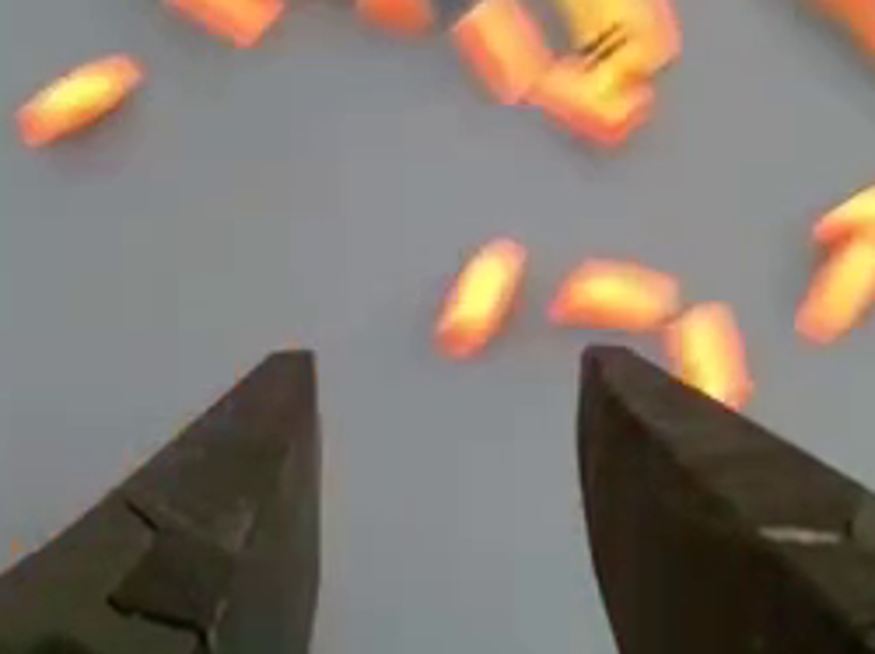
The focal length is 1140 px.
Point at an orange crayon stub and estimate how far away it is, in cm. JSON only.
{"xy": [481, 295], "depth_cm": 26.1}
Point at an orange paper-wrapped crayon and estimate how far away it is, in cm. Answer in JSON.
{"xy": [691, 347], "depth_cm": 26.1}
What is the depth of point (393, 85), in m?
0.29
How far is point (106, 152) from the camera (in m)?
0.28
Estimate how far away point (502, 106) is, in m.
0.29
